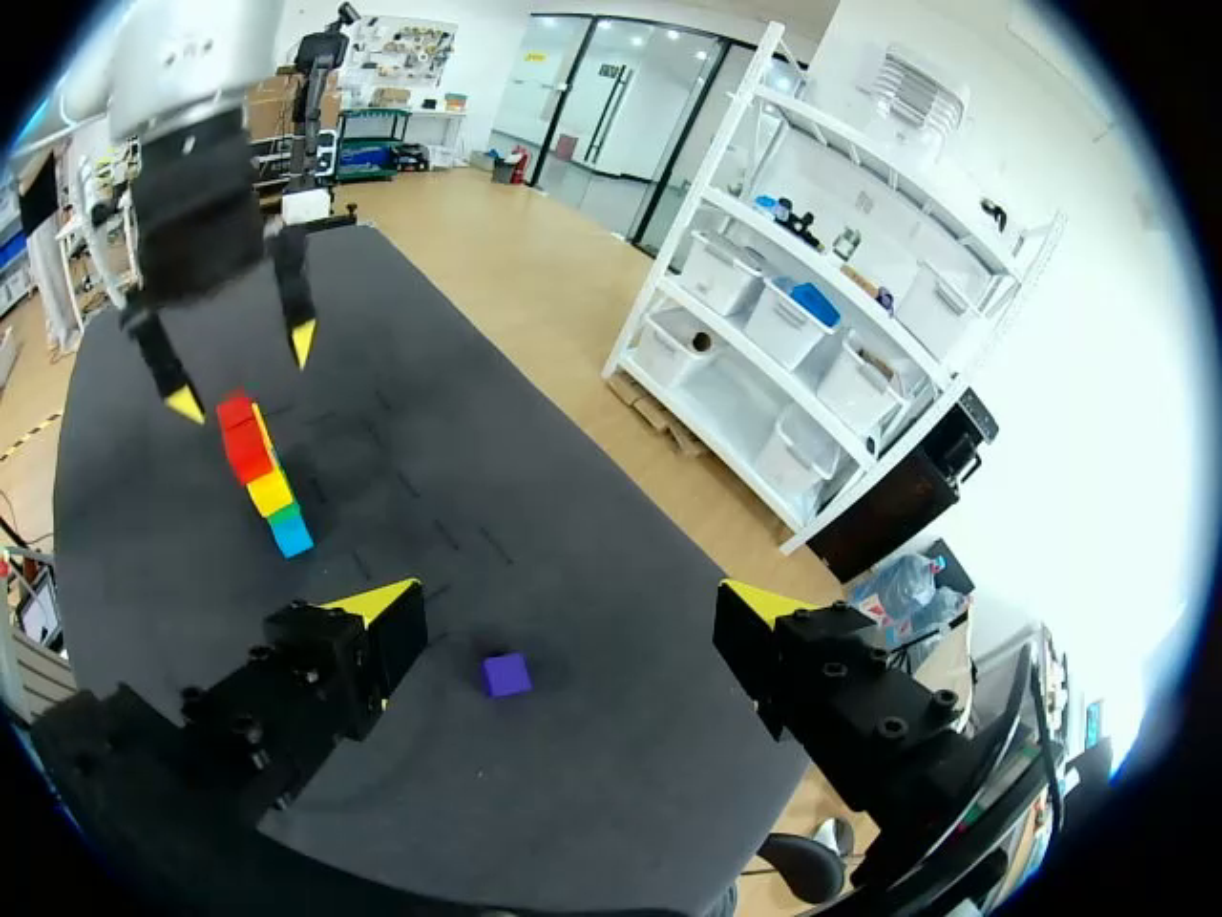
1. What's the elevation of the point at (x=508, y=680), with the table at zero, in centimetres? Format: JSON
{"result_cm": 3.0}
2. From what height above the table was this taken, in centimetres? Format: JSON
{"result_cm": 33.9}
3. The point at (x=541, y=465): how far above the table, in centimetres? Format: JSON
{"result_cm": 0.0}
